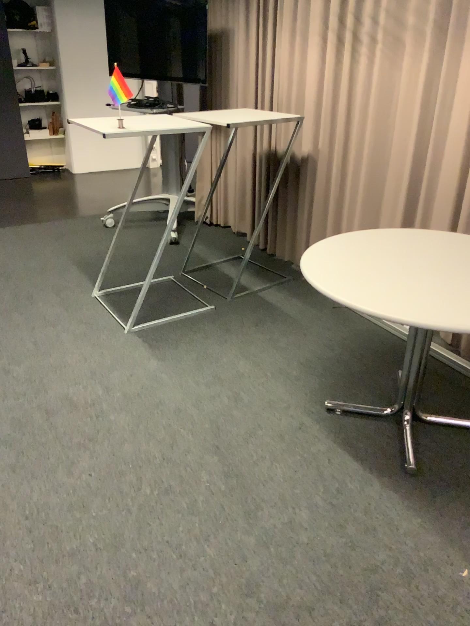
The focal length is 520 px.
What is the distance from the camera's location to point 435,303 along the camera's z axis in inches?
65.5

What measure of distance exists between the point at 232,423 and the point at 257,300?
1239 mm

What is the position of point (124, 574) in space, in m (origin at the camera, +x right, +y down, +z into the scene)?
(-0.34, 0.83, 1.60)

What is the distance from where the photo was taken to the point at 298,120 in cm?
324

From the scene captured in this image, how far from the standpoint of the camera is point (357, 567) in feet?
5.32

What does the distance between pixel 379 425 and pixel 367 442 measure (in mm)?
138

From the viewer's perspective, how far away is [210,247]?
430 cm

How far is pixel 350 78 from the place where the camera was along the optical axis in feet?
9.91

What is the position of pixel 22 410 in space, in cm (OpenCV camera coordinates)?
(-94, 47, 231)

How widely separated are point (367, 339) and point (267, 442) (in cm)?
104

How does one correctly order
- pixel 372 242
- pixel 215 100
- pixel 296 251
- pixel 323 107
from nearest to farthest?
pixel 372 242 < pixel 323 107 < pixel 296 251 < pixel 215 100

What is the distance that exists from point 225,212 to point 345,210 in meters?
1.37

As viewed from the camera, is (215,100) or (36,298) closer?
(36,298)

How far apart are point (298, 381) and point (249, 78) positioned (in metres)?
2.51

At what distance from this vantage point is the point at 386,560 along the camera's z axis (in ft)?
5.40

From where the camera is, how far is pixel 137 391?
8.11 ft

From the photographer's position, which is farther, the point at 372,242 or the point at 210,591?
the point at 372,242

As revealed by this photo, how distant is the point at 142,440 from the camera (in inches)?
85.0

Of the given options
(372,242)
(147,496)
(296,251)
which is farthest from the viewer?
(296,251)

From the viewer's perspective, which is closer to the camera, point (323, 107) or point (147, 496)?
point (147, 496)

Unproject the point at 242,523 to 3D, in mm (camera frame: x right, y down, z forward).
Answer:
(28, 742, 1772)

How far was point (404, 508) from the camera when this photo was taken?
1.83 meters

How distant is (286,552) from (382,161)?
2.19m
